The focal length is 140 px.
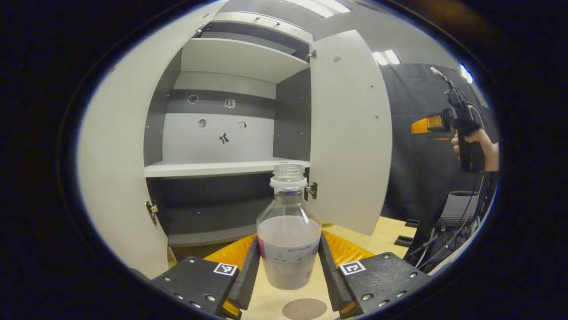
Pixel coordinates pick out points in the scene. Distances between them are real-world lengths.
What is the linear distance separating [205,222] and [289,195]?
1.363ft

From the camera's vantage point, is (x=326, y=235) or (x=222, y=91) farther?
(x=222, y=91)

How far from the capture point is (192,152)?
49.7 centimetres

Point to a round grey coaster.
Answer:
(305, 309)

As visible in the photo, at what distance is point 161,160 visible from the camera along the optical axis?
0.389m

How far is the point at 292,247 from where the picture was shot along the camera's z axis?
0.093 meters

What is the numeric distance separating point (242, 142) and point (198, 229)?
44.9cm

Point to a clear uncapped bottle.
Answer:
[288,235]

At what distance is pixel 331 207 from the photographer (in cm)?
40.8

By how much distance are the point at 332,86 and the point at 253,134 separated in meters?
0.419

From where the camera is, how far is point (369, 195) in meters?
0.309

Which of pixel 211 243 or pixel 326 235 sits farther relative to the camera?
pixel 211 243

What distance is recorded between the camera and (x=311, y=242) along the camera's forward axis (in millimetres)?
100

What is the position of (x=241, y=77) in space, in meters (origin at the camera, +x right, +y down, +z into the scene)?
(-0.206, -0.478, 0.557)

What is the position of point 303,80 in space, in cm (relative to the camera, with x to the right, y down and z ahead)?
(8.3, -38.8, 49.6)

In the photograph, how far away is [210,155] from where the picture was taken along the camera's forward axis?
0.543 metres

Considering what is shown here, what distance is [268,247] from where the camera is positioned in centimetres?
10.0

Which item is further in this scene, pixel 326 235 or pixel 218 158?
pixel 218 158
